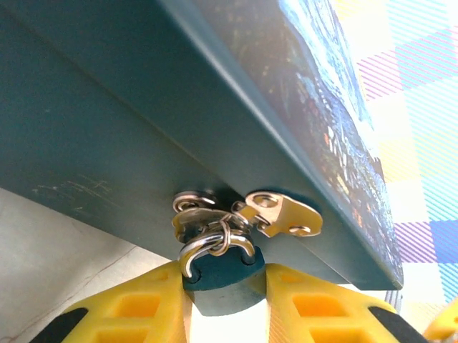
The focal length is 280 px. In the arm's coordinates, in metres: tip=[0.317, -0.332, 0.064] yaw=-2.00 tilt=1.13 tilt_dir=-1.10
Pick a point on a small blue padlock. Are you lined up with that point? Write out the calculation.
Small blue padlock: pixel (225, 285)
Going straight down, the gripper lands at: (145, 277)
Error right in the image: about -0.014 m, after correcting for the viewing angle (in raw pixels, the point is right of the landing spot)
Error up in the image: about -0.002 m
Image right, in the arm's axes = (cos(yaw), sin(yaw)) = (cos(-2.00), sin(-2.00)) = (-0.416, -0.909)
Image up, in the arm's axes = (-sin(yaw), cos(yaw)) = (0.909, -0.416)
Move = error right * image right + error up * image up = -0.014 * (-0.416, -0.909) + (-0.002) * (0.909, -0.416) = (0.004, 0.014) m
New position = tip + move = (0.317, -0.332) + (0.004, 0.014) = (0.321, -0.318) m
Length of the move = sqrt(0.004^2 + 0.014^2) = 0.015 m
Lined up (within 0.02 m)? 0.015 < 0.02, so yes
